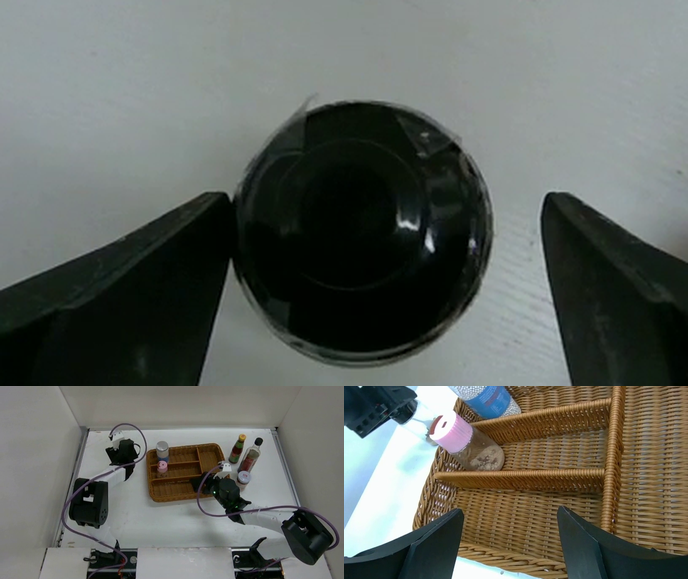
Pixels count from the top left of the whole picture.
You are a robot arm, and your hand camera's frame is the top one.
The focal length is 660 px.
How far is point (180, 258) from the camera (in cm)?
12.1
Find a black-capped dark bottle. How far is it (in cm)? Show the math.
Location: (361, 230)
Edge pixels: (362, 101), (362, 366)
Apparent size = 366 - 101 = 265 px
Actual size ~ 5.8 cm
Distance = focal length * actual size / apparent size = 660 * 5.8 / 265 = 14.4 cm
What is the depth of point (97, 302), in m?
0.09
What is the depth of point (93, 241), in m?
0.24
